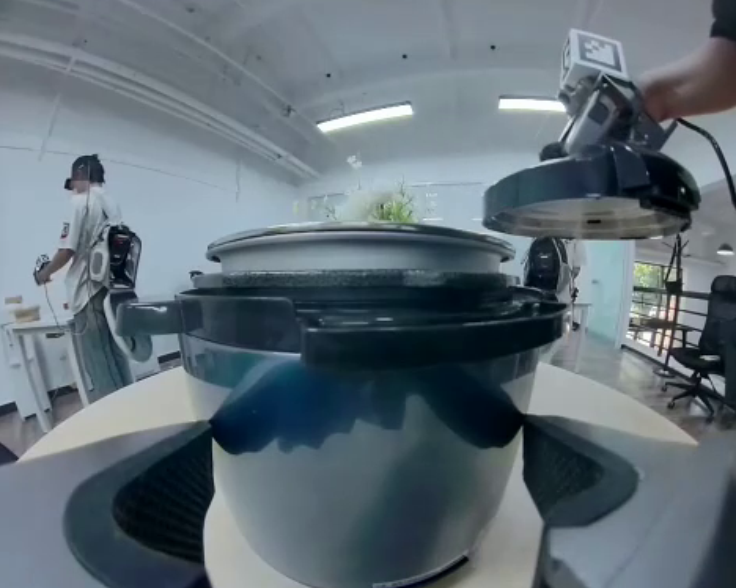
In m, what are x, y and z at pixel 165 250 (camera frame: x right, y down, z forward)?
(-2.241, -0.516, 2.204)

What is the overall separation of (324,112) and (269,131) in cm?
90.7

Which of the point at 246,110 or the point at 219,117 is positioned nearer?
the point at 219,117

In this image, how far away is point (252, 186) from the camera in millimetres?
3297

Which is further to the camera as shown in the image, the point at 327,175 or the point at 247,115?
the point at 327,175

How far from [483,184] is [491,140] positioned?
751mm

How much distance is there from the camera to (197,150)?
7.906ft

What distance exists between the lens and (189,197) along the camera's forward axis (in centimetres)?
241.3

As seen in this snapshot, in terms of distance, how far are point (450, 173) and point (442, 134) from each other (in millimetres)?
685

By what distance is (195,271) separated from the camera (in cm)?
248.7

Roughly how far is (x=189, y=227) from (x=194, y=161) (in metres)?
0.84

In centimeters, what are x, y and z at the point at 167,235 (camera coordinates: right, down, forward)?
(-223.9, -69.4, 221.3)

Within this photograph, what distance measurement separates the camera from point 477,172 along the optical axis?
3261mm

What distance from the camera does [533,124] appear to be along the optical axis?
9.201 ft

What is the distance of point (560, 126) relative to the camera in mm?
2648

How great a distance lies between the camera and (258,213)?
11.335 ft

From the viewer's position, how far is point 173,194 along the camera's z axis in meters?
2.23

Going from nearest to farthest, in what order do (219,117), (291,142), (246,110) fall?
(219,117) < (246,110) < (291,142)

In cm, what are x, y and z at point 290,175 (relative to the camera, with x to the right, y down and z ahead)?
(-142.5, -217.8, 405.4)

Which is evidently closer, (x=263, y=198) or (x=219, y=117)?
(x=219, y=117)

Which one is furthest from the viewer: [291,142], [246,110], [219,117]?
[291,142]

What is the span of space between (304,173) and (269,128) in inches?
37.45

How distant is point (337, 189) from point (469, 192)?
222.3cm
